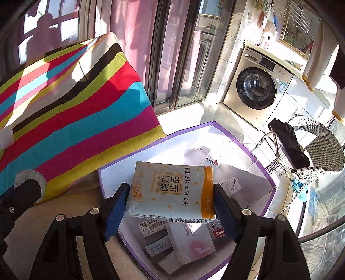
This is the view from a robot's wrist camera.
1. Report the depth value at the tissue pack at [172, 191]. [inches]
roughly 4.0 inches
2. I want to know how far the purple-edged box at [243, 148] is from the camera. [inches]
roughly 11.7 inches
3. What depth does the camera see the surface at [139, 70] at (inches)?
roughly 34.9 inches
4. Please tell me the depth of the surface at [250, 102] as seen from the camera. [inches]
roughly 48.2 inches
5. Range to the surface at [200, 157] (inches)?
roughly 15.4 inches
6. Not the pixel distance, the real one: how far is the surface at [124, 114] from the tissue pack at [172, 191] (inches)?
roughly 7.5 inches
7. what is distance of the surface at [223, 56] to the camera
[inches]
roughly 41.4 inches
8. Check whether the distance from the camera to the surface at [124, 114] exceeds 20 inches.
nope
